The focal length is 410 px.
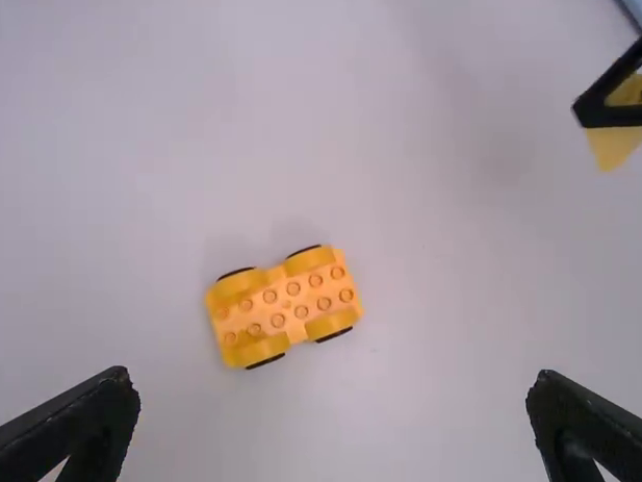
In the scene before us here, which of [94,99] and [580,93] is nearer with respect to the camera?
[94,99]

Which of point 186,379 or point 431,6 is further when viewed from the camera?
point 431,6

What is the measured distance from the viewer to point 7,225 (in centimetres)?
26.1

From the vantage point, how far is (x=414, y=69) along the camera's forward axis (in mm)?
348

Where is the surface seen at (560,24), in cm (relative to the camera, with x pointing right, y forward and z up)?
(23.6, 39.4, 21.4)

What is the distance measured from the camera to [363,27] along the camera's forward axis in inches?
13.76

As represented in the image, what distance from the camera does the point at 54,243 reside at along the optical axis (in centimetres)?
26.3

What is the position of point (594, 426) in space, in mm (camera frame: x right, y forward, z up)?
(49, 71, -33)

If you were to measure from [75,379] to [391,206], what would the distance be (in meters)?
0.241

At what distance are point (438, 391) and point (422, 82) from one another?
250mm

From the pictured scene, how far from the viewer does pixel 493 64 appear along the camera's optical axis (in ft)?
1.200

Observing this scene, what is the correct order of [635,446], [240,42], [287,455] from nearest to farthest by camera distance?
[635,446], [287,455], [240,42]

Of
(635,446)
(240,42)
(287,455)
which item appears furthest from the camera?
(240,42)

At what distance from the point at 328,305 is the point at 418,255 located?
3.43 inches

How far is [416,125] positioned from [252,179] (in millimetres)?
143

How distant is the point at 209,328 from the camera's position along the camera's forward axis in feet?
0.877

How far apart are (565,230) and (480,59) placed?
0.170m

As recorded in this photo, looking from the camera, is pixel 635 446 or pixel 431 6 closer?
pixel 635 446

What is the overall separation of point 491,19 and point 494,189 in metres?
0.175

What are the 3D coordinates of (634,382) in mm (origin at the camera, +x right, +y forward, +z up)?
(248, 312, -112)

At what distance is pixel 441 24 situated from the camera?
1.202 ft

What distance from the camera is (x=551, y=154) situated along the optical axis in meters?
0.352

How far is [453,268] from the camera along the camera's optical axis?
309mm
